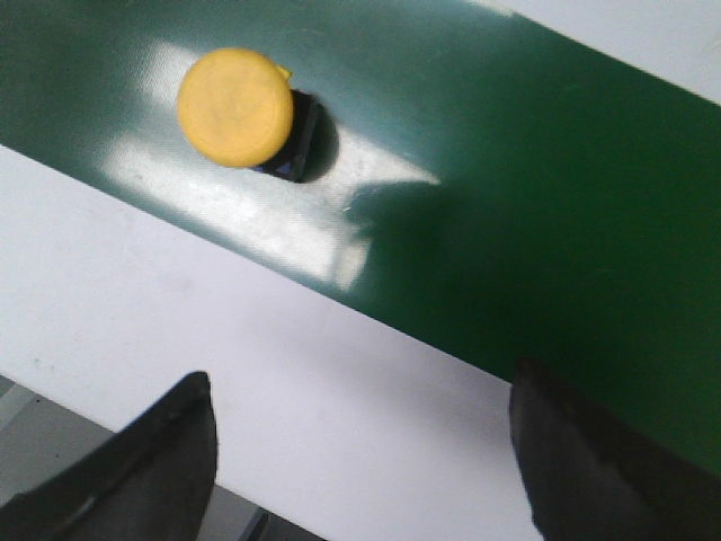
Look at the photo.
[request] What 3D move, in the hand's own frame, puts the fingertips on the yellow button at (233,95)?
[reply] 4.1cm to the left, then 5.7cm up, then 7.9cm forward
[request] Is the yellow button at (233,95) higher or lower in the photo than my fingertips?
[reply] higher
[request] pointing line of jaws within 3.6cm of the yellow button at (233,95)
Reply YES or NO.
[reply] NO
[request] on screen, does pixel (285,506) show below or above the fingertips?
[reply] below
